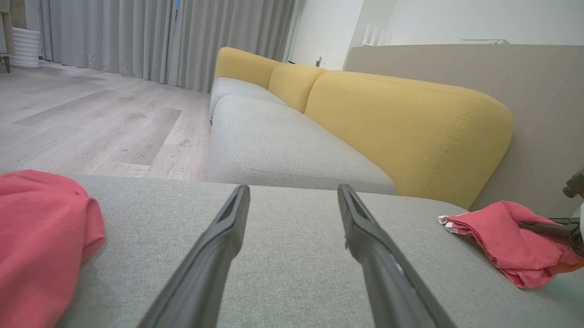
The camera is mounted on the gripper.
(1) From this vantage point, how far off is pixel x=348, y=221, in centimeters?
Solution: 9.1cm
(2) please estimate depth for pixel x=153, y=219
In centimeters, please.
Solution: 23.6cm
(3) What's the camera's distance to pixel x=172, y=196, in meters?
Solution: 0.288m
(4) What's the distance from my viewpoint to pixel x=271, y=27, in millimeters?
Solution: 3109mm
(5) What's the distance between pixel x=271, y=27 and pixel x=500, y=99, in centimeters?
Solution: 312.7cm
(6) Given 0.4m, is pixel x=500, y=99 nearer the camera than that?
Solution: No
